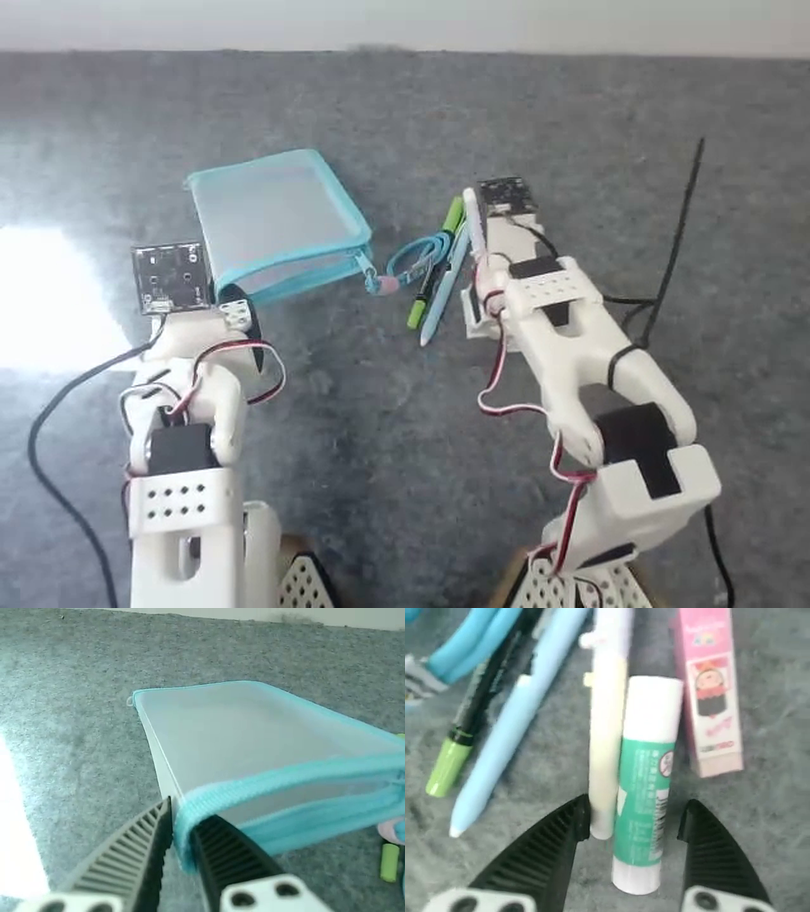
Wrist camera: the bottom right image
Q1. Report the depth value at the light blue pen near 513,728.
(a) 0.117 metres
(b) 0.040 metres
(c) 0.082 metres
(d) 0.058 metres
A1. a

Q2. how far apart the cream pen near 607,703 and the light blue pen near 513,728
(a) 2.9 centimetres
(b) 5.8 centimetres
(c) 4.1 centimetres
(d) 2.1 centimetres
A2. c

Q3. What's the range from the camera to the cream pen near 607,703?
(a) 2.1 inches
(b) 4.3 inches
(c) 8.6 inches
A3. b

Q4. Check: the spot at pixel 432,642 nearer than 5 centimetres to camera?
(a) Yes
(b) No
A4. b

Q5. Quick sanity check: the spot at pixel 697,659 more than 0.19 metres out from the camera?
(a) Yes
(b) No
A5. b

